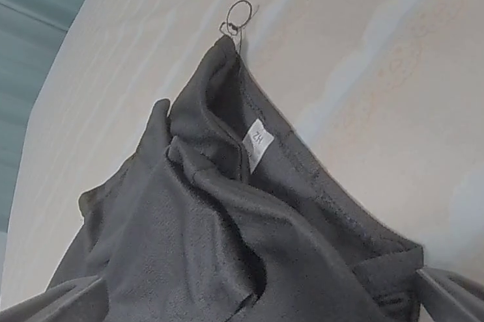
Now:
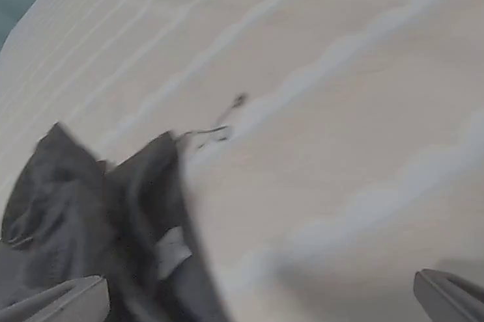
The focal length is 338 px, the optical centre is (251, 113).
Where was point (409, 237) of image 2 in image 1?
[391, 79]
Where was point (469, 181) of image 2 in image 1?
[426, 13]
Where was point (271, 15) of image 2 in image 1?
out of view
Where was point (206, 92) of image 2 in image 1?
hidden
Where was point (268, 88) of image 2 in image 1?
[249, 31]
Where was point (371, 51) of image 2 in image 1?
out of view
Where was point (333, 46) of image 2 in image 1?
out of view
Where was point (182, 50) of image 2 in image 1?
[176, 42]
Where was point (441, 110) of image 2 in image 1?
out of view
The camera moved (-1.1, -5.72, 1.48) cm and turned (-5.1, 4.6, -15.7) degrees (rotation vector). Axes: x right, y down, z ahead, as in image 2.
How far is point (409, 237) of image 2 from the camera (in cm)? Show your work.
In image 1: (391, 79)
Lens distortion: too large to triangulate
Estimated depth ≈ 11.5 cm
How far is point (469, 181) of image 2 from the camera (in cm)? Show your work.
In image 1: (426, 13)
Lens distortion: too large to triangulate
Estimated depth ≈ 11.1 cm
